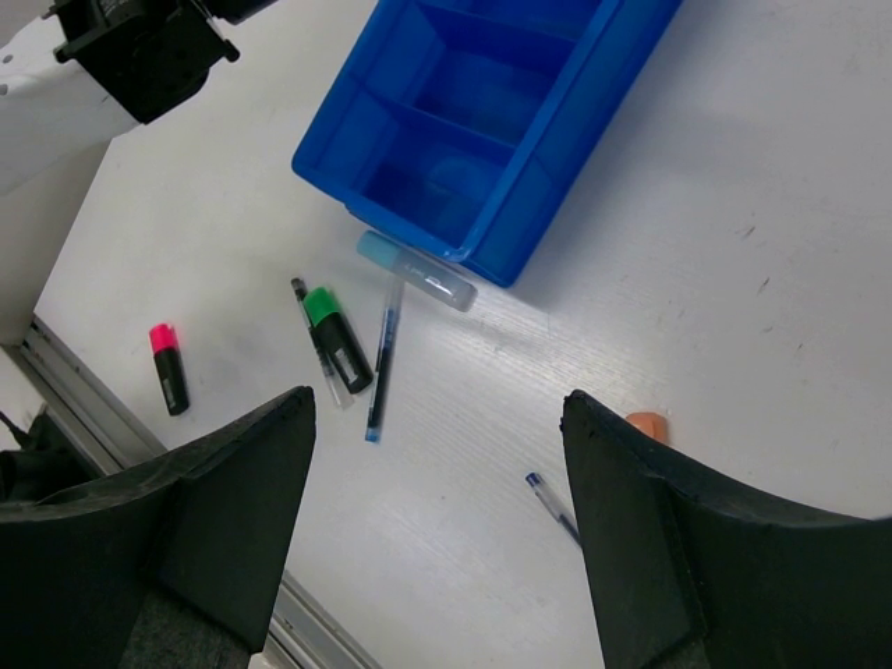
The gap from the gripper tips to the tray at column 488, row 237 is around 23.5cm.
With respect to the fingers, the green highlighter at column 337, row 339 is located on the left.
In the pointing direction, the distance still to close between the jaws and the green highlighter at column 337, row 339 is 22.2cm.
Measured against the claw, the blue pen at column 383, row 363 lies left.
